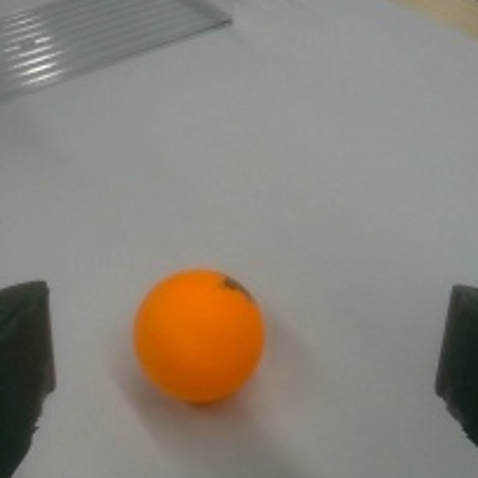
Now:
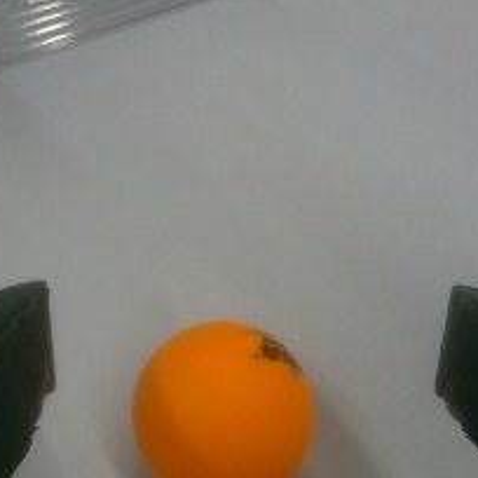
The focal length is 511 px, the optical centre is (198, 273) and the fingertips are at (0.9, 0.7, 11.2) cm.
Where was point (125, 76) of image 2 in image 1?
[122, 100]
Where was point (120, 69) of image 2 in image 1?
[118, 94]
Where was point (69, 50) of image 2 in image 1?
[74, 79]
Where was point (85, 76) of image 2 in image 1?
[89, 100]
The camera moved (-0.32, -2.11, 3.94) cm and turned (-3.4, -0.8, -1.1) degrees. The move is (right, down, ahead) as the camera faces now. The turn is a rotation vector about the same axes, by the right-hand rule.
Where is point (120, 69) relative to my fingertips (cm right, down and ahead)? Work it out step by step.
Same point in image 1: (118, 94)
Lens distortion: small, but the parallax is too slight for a reliable depth
Estimated depth ≈ 23.1 cm
Right of the camera = (x - centre x) * depth / focal length = (120 - 198) * 23.1 / 511 = -3.5 cm
Down from the camera = (y - centre y) * depth / focal length = (69 - 273) * 23.1 / 511 = -9.2 cm
Offset = (right, down, depth) - fingertips = (-3.5, -9.2, 23.1) - (0.9, 0.7, 11.2) = (-4.4, -9.9, 11.9) cm
Between the fingers? no
